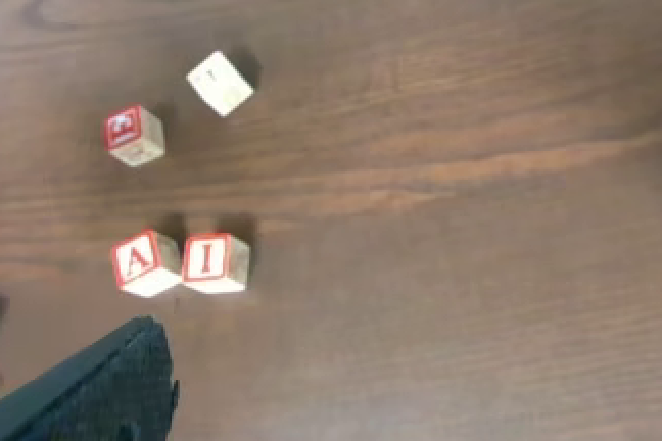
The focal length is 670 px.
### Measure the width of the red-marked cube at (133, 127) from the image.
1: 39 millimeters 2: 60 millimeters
1

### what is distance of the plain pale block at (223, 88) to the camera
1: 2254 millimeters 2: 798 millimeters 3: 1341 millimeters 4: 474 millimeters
4

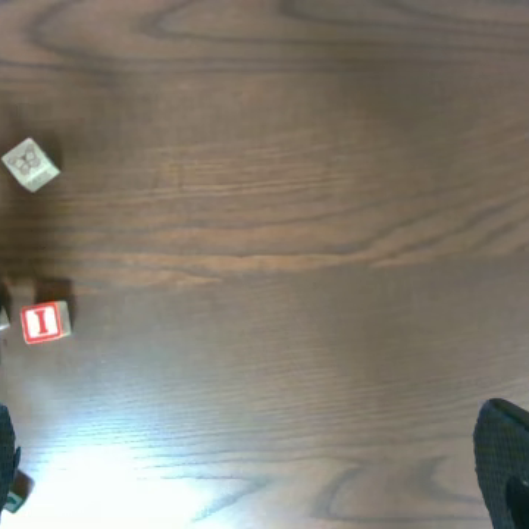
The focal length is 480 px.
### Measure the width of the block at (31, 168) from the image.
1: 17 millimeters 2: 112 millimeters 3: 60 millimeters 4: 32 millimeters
4

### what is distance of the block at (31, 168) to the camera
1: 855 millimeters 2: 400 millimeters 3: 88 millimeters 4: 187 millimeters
2

